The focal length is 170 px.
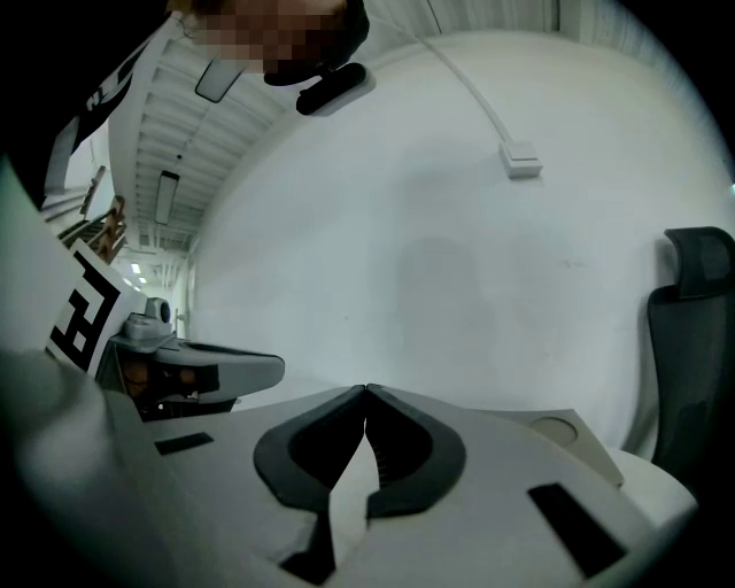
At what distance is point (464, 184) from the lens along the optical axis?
350 mm

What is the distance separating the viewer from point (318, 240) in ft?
1.816

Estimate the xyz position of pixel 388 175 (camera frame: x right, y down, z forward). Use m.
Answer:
(0.057, -0.346, 0.446)

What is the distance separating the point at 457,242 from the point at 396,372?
0.340 m

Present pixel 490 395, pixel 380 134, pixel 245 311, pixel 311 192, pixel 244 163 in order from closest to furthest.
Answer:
pixel 490 395 < pixel 380 134 < pixel 311 192 < pixel 245 311 < pixel 244 163

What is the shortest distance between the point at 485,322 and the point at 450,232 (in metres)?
0.213

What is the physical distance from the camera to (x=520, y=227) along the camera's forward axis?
0.954ft

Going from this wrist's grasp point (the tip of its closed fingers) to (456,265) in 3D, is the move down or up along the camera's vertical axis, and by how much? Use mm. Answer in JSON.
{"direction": "up", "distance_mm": 114}

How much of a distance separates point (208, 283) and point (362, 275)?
148.8 cm

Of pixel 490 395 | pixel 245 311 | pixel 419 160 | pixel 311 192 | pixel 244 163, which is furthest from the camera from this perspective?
pixel 244 163

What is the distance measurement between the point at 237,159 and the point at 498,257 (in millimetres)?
2147

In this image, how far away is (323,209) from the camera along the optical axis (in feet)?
1.826

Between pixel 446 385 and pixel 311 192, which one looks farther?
pixel 311 192

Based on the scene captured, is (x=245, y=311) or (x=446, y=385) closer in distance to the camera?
(x=446, y=385)

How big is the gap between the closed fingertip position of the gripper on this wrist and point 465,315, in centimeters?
31.8

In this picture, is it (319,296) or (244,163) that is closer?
(319,296)

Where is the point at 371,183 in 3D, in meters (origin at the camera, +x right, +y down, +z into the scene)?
(0.007, -0.334, 0.472)

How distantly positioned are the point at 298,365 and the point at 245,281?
553 millimetres

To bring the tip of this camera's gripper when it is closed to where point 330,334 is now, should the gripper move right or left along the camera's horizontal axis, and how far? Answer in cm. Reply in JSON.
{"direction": "left", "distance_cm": 11.0}

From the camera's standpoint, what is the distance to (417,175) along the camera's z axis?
1.334 feet

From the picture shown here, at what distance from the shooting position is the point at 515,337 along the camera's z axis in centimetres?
28.9

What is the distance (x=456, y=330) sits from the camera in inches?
13.72

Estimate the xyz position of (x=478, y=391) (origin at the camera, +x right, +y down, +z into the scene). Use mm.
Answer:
(239, 214, 312)

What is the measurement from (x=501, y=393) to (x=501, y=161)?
1.793ft

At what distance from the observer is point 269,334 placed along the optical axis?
25.95 inches

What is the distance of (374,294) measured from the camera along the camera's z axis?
44.6cm

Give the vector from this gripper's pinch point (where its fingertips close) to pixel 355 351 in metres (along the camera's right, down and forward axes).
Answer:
(-0.031, 0.109, 0.355)
